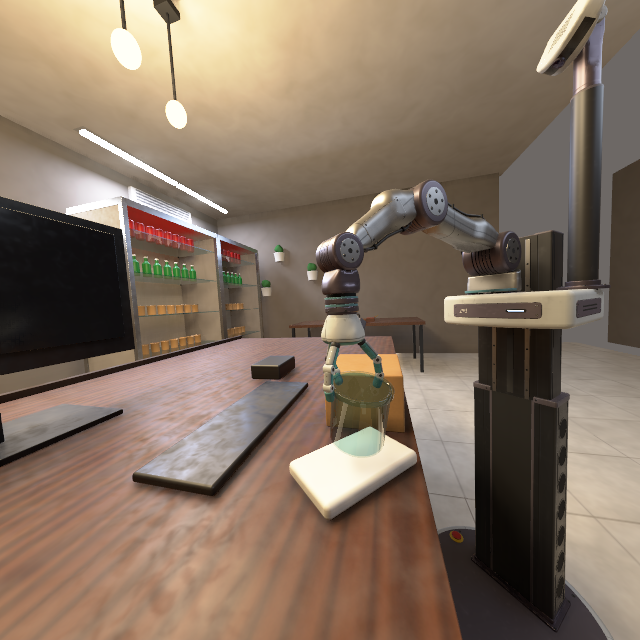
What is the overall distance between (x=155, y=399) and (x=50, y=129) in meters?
4.373

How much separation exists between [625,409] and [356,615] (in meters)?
3.689

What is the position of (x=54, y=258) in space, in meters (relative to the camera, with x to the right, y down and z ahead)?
(-0.713, -0.165, 0.640)

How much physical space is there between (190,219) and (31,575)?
6135 mm

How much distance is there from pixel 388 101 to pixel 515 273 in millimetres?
3315

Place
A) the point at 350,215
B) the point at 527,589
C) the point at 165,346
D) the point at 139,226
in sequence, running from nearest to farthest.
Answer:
1. the point at 527,589
2. the point at 139,226
3. the point at 165,346
4. the point at 350,215

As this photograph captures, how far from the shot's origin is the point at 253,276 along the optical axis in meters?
5.579

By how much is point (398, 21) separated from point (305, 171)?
236.8 centimetres

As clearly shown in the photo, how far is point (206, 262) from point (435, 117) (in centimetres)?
403.9

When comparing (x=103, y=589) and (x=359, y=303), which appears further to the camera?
(x=359, y=303)

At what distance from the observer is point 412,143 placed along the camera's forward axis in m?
3.583

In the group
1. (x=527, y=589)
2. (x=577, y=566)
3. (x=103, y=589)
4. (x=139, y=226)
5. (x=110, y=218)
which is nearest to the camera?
(x=103, y=589)

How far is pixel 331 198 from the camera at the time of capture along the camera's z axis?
5.320 metres

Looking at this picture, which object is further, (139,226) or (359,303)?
(359,303)

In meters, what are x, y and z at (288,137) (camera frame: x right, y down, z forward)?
(-0.438, -2.537, 3.312)

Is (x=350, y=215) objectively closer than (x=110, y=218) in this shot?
No

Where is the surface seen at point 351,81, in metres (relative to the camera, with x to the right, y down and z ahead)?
(0.333, -2.524, 2.522)

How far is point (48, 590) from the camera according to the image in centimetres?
26.1

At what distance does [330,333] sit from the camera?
1.292ft

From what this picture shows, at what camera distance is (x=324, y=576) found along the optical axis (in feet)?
0.852

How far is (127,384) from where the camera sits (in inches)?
39.60

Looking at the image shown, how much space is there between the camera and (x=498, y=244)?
0.582 metres

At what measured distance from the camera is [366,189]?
4981 mm
